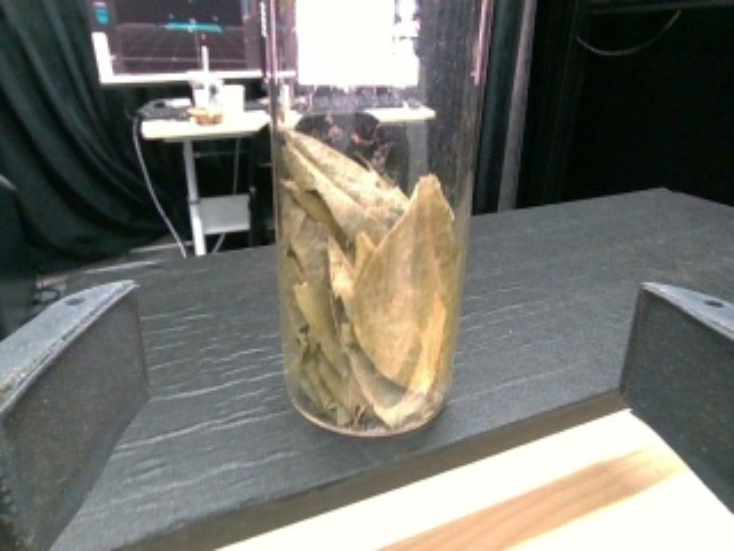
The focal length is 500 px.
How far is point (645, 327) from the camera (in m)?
0.090
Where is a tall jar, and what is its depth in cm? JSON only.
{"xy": [375, 60], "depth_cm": 13.0}
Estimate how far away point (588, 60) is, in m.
1.414
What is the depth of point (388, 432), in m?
0.172
